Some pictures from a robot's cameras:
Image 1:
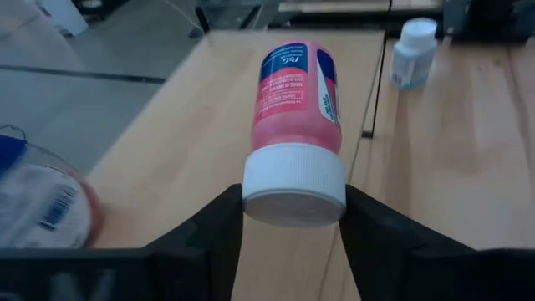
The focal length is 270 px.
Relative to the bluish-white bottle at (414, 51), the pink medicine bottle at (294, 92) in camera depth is closer.
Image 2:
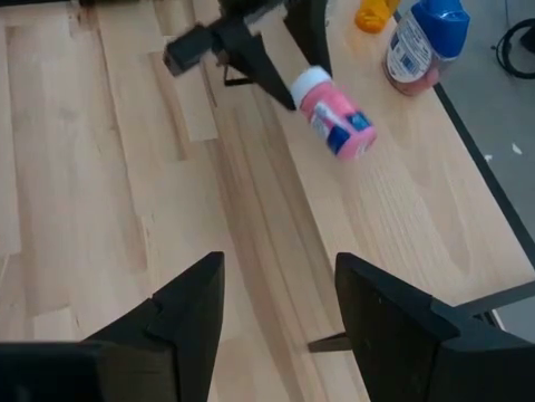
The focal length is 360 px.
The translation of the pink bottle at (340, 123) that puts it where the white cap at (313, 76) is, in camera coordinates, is 0.018 m left, 0.043 m up and 0.017 m forward.
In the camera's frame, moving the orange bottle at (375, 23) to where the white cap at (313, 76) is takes 0.097 m left, 0.110 m down and 0.127 m back.
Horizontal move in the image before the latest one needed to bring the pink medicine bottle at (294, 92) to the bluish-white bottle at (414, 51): right.
